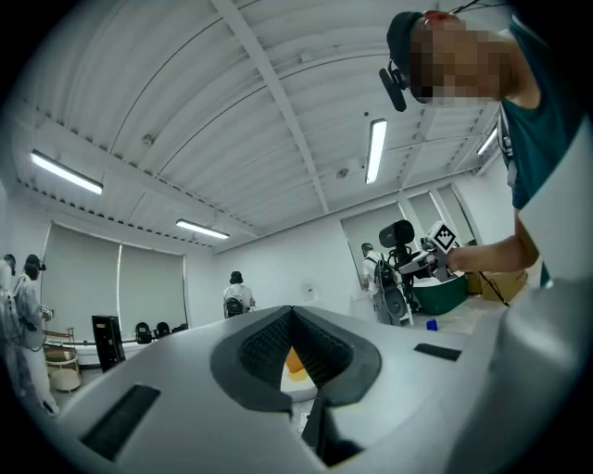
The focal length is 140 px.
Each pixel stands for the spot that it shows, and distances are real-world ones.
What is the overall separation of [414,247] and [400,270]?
3.637m

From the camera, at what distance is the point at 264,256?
154.74 inches

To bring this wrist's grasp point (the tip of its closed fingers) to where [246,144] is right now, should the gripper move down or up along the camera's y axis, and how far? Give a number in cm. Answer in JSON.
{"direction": "up", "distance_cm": 120.7}

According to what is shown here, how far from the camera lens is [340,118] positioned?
1367mm

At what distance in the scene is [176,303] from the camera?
295.3 centimetres

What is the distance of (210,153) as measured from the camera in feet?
4.698

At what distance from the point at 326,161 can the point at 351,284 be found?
8.745 feet

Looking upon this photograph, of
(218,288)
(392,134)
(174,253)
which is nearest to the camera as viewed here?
(392,134)

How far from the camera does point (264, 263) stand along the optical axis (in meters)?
3.880

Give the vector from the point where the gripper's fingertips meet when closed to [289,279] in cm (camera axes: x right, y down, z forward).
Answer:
(-17.0, 103.2, 343.0)

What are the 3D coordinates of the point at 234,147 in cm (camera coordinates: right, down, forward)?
(-75.6, -112.1, 147.5)

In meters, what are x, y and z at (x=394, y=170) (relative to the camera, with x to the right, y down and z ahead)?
(2.179, -1.484, 2.536)

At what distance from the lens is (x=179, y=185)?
1707 mm

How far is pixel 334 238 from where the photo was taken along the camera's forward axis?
3.460 m

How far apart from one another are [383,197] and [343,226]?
139.3 centimetres

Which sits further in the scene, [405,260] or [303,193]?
[303,193]

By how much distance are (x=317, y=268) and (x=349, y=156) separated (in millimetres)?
2530

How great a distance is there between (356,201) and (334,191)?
71.7 cm

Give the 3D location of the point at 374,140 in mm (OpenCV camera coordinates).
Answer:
(945, -1169, 1336)

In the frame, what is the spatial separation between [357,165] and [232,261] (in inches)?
169.07

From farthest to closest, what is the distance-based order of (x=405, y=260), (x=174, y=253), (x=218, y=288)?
(x=218, y=288), (x=174, y=253), (x=405, y=260)

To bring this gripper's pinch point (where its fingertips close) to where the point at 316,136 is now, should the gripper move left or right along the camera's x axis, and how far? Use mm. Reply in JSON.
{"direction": "right", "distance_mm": 263}

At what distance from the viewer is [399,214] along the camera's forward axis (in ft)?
10.290

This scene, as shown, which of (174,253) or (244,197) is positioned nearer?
(244,197)

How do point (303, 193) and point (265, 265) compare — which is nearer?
point (303, 193)

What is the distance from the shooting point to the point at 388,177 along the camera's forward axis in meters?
2.752

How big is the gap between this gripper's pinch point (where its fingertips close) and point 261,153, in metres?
2.006
